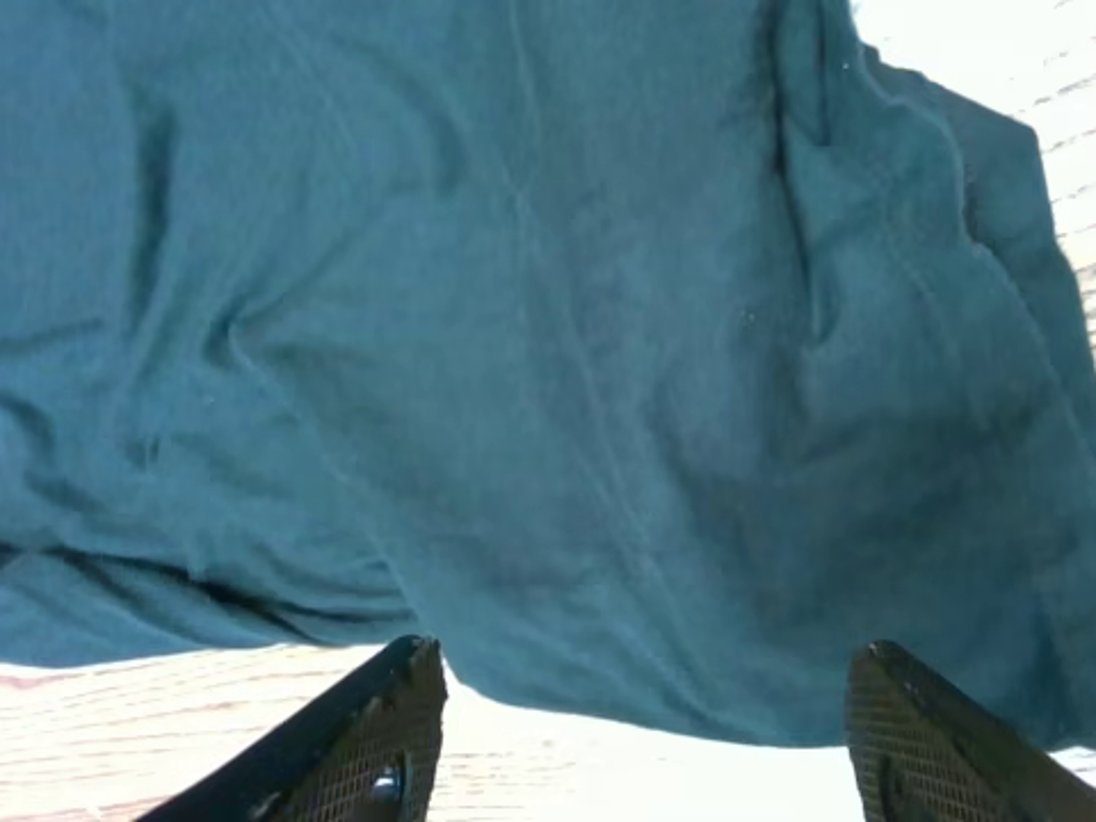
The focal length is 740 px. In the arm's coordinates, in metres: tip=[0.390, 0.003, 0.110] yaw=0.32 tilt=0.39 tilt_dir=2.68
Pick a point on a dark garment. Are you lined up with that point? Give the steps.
Dark garment: pixel (503, 327)
Spot straight below the gripper: (765, 470)
Gap right in the picture ≈ -0.081 m
Gap up in the picture ≈ 0.037 m
Picture right, in the arm's axes = (cos(yaw), sin(yaw)) = (cos(0.32), sin(0.32)) = (0.949, 0.315)
Picture up, in the arm's axes = (-sin(yaw), cos(yaw)) = (-0.315, 0.949)
Move = gap right * picture right + gap up * picture up = -0.081 * (0.949, 0.315) + 0.037 * (-0.315, 0.949) = (-0.089, 0.010) m
Goal = tip + move = (0.390, 0.003) + (-0.089, 0.010) = (0.301, 0.013) m
Length of the move = sqrt((-0.089)^2 + 0.010^2) = 0.090 m
Lined up (within 0.02 m)? 0.090 >= 0.02, so no
